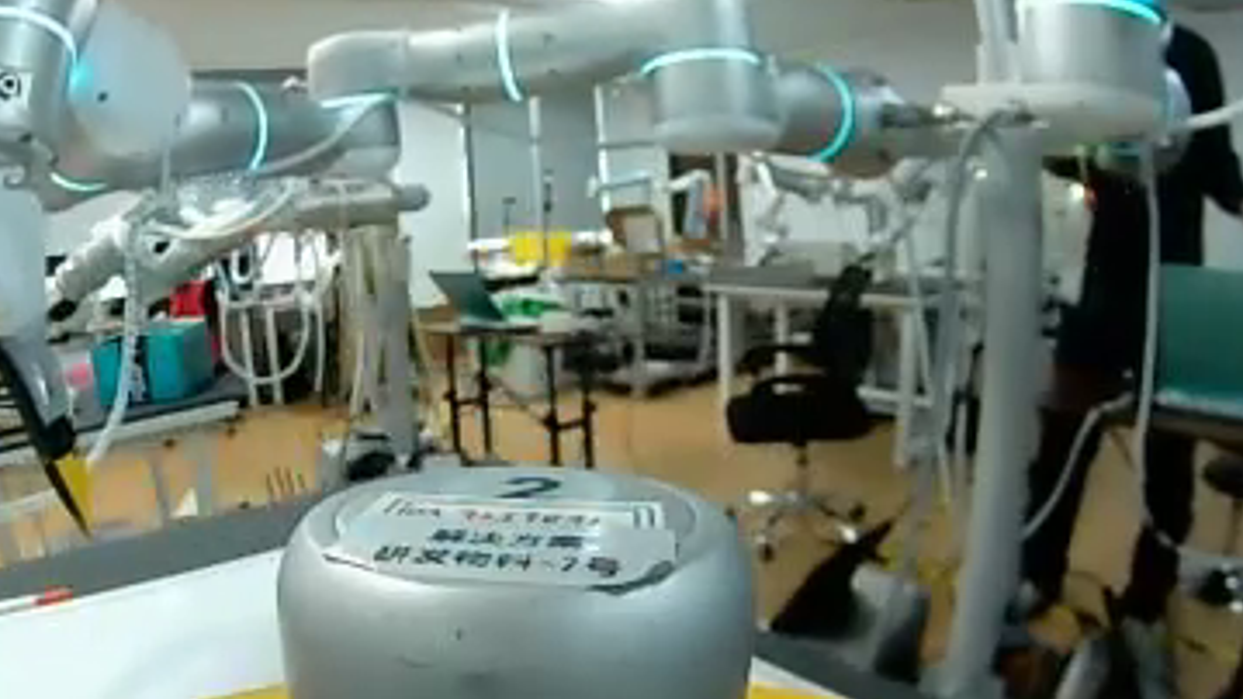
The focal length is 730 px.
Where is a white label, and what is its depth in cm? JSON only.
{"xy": [427, 538], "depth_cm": 7.0}
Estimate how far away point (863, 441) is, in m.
3.265
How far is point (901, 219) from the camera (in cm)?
305.6
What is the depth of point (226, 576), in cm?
63.4
